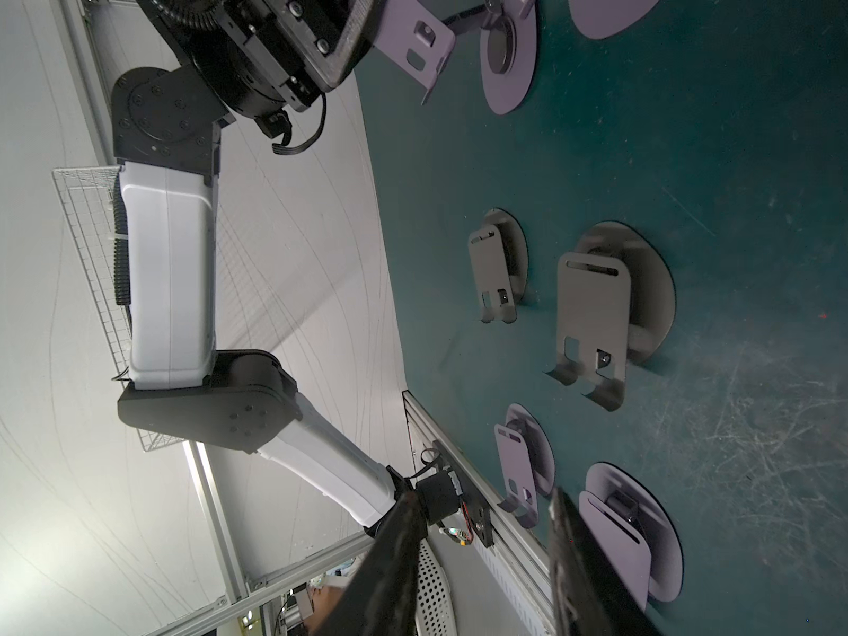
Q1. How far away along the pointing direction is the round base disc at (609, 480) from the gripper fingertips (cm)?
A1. 12.5 cm

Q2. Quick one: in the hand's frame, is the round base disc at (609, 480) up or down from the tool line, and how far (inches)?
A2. 5.4 in down

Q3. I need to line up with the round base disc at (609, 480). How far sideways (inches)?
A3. 3.6 in to the right

